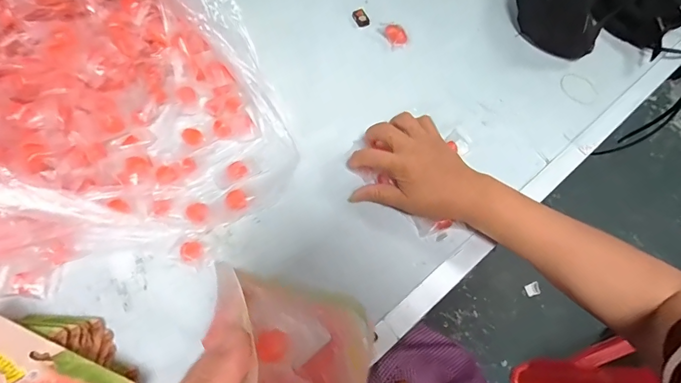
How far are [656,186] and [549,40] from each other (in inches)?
41.02

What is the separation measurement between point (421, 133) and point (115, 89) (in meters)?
0.36

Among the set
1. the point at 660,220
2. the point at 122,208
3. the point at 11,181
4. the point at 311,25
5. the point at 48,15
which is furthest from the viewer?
the point at 660,220

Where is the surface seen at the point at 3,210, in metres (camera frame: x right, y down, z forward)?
(-0.284, 0.016, 0.320)

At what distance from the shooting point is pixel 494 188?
1.242 feet

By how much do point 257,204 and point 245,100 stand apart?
0.459 feet

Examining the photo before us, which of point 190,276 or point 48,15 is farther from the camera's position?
point 48,15

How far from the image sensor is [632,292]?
33.0cm

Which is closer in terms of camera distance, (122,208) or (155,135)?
(122,208)

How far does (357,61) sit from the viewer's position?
0.54m

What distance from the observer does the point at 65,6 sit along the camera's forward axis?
1.397 feet

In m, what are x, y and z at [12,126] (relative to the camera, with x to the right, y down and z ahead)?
(-0.322, -0.064, 0.373)

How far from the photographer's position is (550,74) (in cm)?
53.0

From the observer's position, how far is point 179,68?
18.18 inches

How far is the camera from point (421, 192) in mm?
393

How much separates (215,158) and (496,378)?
2.882 ft

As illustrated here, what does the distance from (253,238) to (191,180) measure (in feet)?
0.32

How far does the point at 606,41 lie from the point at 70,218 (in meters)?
0.72

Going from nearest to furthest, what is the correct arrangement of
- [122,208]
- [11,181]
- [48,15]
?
[11,181] < [122,208] < [48,15]

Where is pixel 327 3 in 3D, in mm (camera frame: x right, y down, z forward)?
(-20, -279, 563)

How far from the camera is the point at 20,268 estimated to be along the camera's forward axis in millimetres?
354

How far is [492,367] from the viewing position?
3.095 feet

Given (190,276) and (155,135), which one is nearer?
(190,276)
